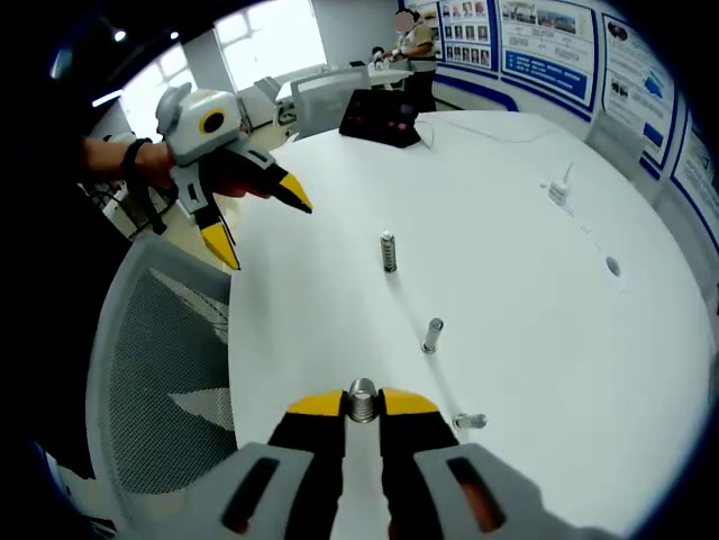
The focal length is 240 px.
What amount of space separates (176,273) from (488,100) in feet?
10.50

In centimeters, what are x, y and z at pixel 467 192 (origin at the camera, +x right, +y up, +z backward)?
(17.6, 14.4, -35.2)

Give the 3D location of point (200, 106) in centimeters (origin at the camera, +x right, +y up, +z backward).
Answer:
(-13.9, 14.8, -12.4)

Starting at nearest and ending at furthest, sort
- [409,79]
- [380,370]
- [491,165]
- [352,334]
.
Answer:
[380,370], [352,334], [491,165], [409,79]

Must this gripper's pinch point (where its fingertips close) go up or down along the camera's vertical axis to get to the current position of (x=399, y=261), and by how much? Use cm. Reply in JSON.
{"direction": "up", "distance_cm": 8.3}

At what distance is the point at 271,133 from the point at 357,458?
404.2cm

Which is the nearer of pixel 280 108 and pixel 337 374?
pixel 337 374

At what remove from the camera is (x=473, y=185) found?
364 millimetres

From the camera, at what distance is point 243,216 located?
0.41m

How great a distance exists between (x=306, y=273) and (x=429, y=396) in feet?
0.69

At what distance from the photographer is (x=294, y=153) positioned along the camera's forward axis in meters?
0.55

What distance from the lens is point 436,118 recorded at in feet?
1.89

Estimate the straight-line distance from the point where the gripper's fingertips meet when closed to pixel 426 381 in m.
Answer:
0.11

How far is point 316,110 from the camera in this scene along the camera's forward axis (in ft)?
3.48

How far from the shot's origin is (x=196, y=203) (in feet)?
0.55

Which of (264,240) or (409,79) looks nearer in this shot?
(264,240)

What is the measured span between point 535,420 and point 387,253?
245mm

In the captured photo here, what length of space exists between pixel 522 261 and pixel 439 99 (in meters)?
3.83

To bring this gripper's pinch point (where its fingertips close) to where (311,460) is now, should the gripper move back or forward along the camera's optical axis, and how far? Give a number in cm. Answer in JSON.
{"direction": "back", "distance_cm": 7.5}

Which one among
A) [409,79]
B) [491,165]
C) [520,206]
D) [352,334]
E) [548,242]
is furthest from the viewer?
[409,79]

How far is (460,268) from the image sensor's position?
0.895 feet

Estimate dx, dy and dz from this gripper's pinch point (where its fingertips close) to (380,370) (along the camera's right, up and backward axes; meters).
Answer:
(0.013, -0.029, -0.095)

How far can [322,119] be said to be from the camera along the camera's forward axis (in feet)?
3.61

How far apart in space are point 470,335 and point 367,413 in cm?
16.8

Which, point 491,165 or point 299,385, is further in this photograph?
point 491,165

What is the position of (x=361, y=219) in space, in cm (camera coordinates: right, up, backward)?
(-0.3, 8.8, -34.7)

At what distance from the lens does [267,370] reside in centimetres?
23.5
